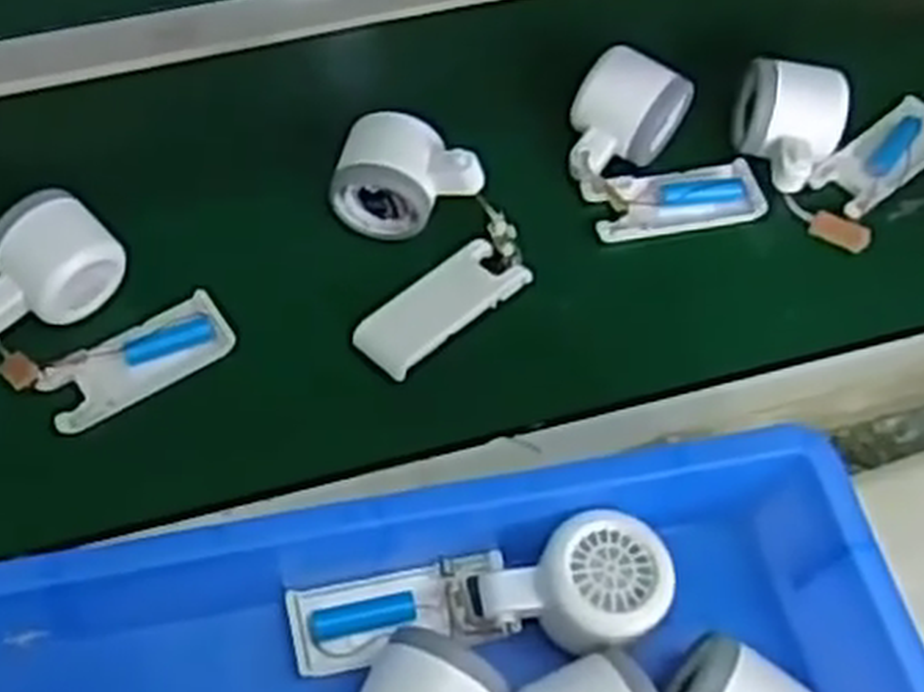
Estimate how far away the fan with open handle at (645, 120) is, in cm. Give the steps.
Edges: (569, 171), (752, 172)
Actual size ≈ 11.0 cm
Size in pixels = √((752 − 569)² + (172 − 171)²) = 183 px
Focal length ≈ 1200 px
Depth = focal length × actual size ÷ size in pixels = 1200 × 11.0 ÷ 183 = 72.1 cm
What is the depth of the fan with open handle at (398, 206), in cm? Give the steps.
Edges: (403, 112), (403, 381)
Actual size ≈ 15.1 cm
Size in pixels = 381 − 112 = 269 px
Depth = focal length × actual size ÷ size in pixels = 1200 × 15.1 ÷ 269 = 67.4 cm
